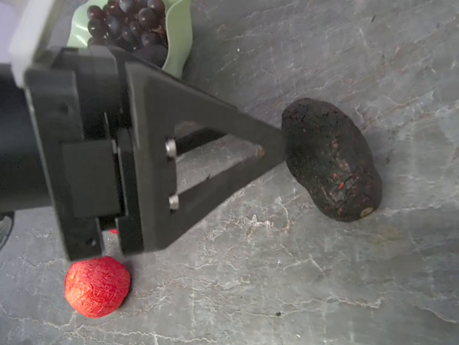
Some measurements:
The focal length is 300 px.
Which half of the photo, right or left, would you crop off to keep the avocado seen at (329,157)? Left.
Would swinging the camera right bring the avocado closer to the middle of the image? Yes.
